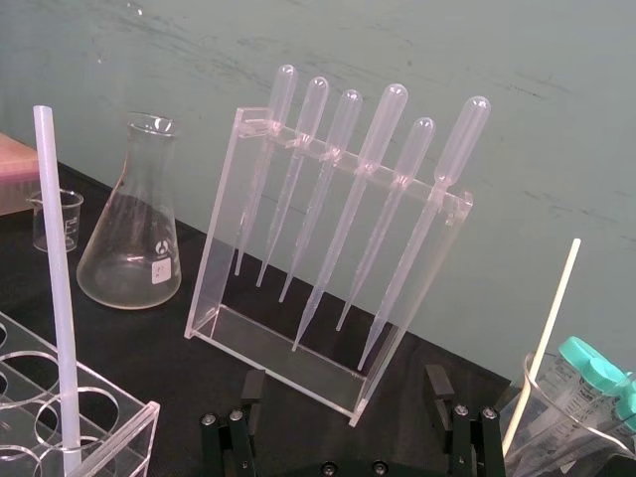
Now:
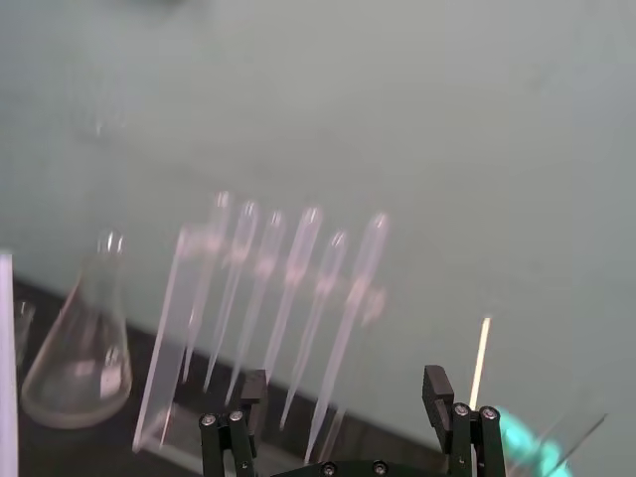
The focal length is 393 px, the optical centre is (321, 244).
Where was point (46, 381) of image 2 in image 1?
[98, 267]
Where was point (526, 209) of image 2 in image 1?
[625, 120]
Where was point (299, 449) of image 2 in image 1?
[352, 360]
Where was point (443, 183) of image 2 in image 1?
[527, 86]
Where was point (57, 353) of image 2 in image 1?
[107, 239]
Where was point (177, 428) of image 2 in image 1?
[227, 324]
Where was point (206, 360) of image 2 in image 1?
[255, 263]
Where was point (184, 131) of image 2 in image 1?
[231, 19]
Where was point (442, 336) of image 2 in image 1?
[500, 260]
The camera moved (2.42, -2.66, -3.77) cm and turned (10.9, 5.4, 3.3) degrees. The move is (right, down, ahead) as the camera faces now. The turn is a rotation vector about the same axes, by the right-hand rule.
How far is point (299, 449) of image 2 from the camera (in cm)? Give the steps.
Same point in image 1: (352, 360)
Lens distortion: small
Without the rotation = (352, 360) rotated by (-10.9, -5.4, -3.3) degrees = (325, 445)
Shift in x = 325 - 299 = 26 px
Pixels from centre = 325 - 321 = 4 px
Depth = (focal length * move right - pixels from centre * move ahead) / shift = (393 * 2.42 - 4 * (-3.77)) / 26 = (951.06 - (-15.08)) / 26 = 966.14 / 26 = 37.2 cm
